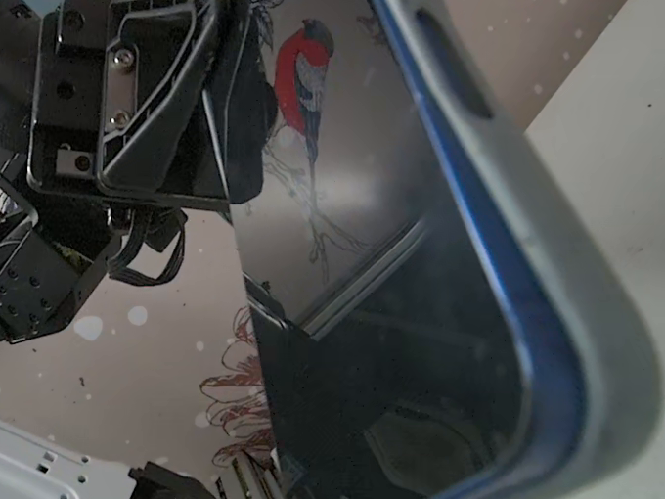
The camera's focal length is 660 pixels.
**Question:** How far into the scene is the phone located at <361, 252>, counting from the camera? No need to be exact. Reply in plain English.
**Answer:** From the lens, the phone located at <361, 252> is about 11 cm away.

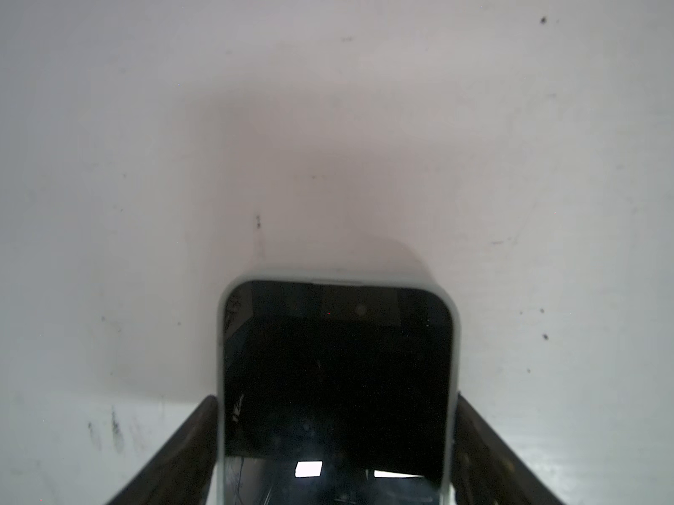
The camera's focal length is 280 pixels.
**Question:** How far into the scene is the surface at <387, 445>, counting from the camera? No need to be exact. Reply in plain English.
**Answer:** From the lens, the surface at <387, 445> is about 9 cm away.

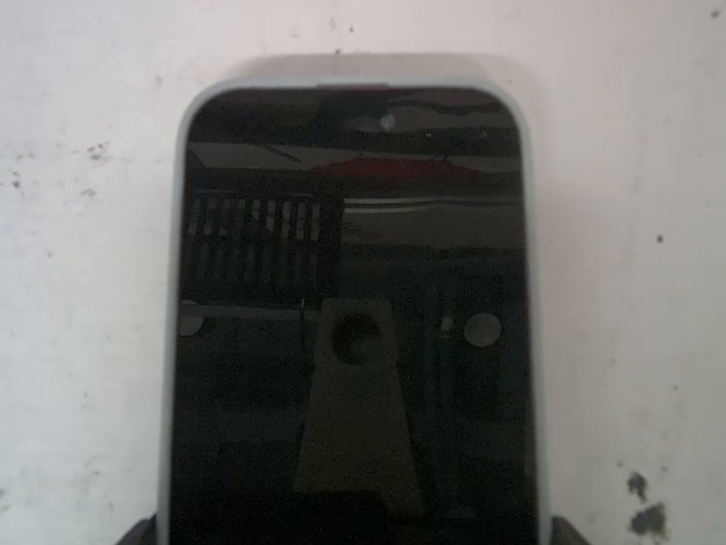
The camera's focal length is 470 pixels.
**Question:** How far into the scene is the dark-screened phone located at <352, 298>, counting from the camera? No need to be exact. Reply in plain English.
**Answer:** From the lens, the dark-screened phone located at <352, 298> is about 9 cm away.

